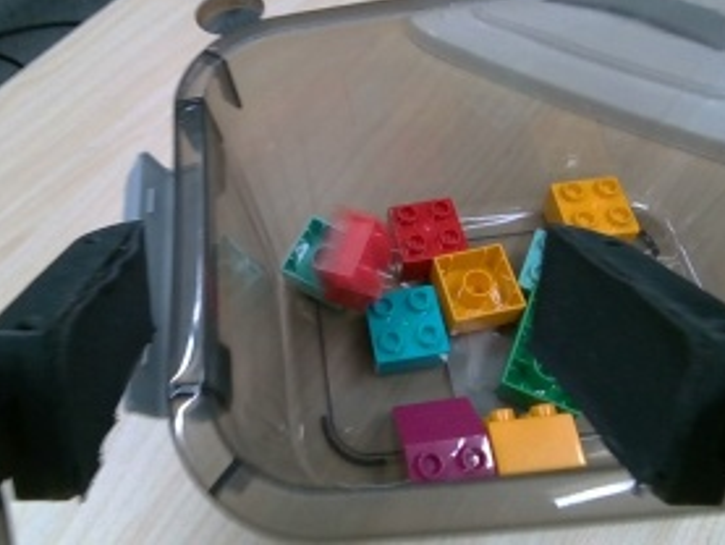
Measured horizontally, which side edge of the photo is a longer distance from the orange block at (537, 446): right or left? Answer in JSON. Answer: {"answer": "left"}
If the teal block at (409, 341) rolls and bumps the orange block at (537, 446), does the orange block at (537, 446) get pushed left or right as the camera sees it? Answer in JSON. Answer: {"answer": "right"}
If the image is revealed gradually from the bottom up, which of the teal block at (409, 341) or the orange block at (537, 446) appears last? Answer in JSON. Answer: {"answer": "the teal block"}
